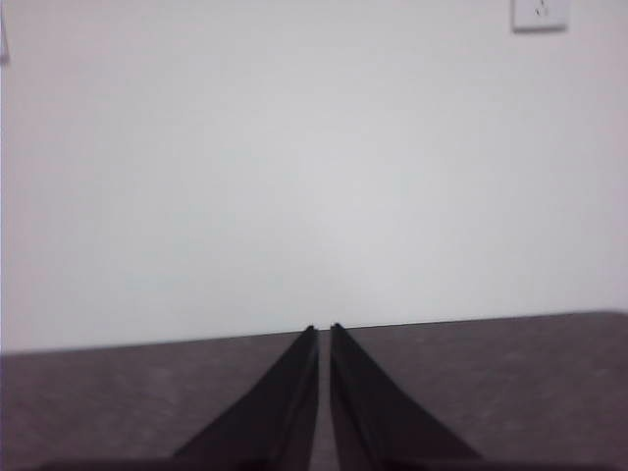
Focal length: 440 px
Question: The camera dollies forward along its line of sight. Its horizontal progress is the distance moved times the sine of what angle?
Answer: 81 degrees.

